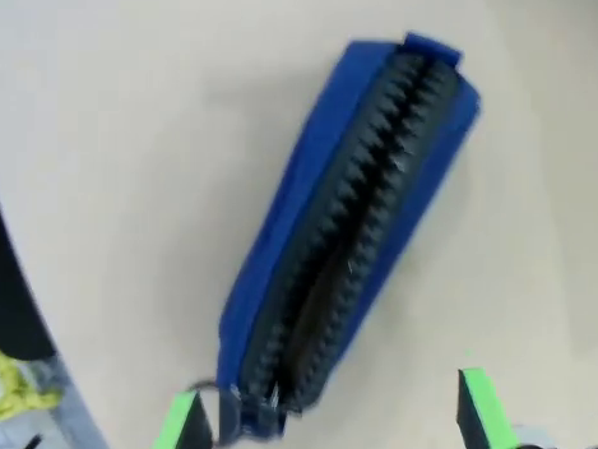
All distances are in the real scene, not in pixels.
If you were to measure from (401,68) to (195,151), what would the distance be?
0.146 metres

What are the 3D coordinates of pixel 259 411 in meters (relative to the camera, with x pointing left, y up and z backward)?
(0.021, -0.096, -0.224)

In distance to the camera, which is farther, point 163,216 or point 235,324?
point 163,216

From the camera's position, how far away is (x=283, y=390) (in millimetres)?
217

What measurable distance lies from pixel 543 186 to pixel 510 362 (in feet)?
0.430

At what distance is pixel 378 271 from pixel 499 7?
20.0 centimetres

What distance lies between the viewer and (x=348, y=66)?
0.199 metres

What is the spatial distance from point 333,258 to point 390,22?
16.5 cm

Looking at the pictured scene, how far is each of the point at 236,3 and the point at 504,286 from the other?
26.0cm

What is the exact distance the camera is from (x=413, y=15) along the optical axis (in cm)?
27.0

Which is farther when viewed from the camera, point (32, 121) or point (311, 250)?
point (32, 121)

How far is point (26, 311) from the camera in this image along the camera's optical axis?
0.864m

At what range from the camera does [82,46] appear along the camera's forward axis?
0.277 m

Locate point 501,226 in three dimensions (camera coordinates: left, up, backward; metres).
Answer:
(-0.136, 0.000, -0.291)

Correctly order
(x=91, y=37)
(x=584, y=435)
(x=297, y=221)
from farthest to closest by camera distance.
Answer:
(x=584, y=435)
(x=91, y=37)
(x=297, y=221)

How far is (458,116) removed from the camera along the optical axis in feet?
0.670

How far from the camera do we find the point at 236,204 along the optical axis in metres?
0.293

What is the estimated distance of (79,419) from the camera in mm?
1450

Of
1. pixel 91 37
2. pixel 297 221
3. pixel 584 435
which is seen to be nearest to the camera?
pixel 297 221

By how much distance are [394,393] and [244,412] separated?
0.429 feet

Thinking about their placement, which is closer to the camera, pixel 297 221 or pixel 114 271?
pixel 297 221

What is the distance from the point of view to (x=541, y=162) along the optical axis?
0.928 ft

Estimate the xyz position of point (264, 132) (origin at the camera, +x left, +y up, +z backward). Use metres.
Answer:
(0.022, 0.058, -0.285)
